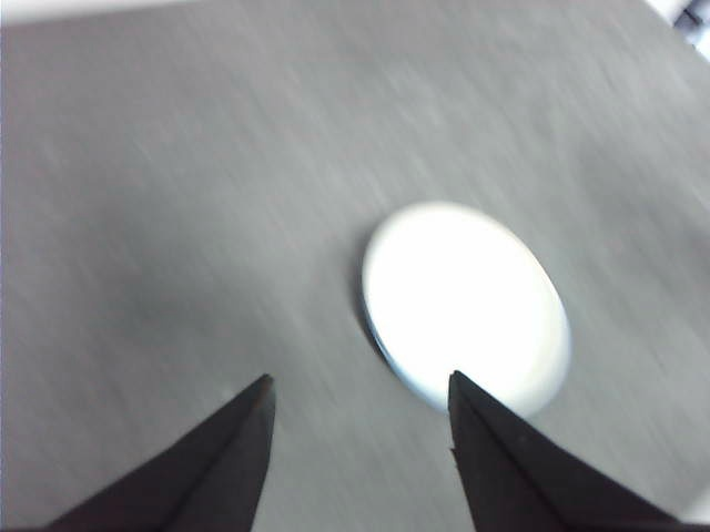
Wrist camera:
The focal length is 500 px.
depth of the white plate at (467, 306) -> Around 19.5 in.
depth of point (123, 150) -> Around 19.2 in.
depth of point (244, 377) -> Around 16.2 in.
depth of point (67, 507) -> Around 13.5 in.
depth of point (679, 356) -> Around 20.9 in.
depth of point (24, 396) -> Around 14.5 in.
